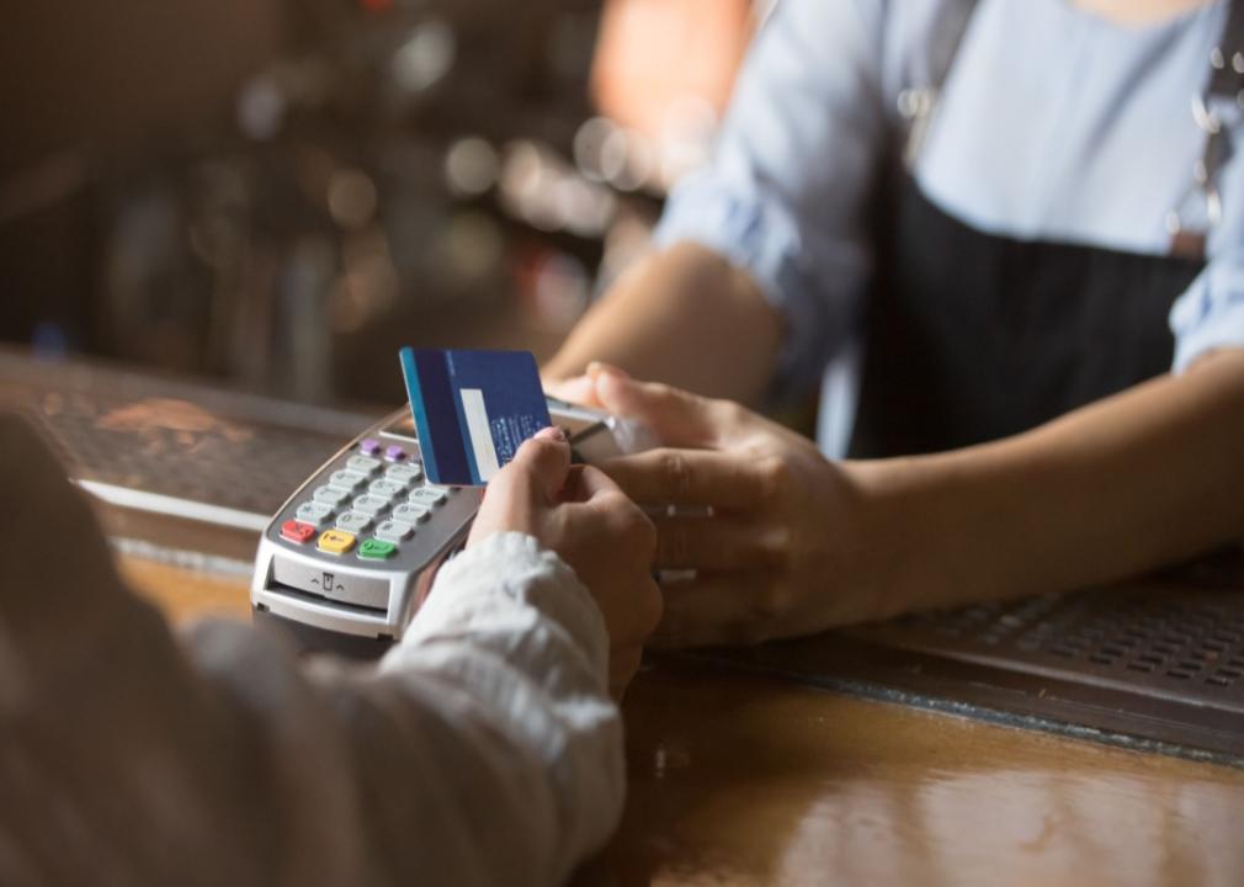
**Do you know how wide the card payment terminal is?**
7.3 centimetres

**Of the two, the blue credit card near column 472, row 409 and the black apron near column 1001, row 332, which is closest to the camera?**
the blue credit card

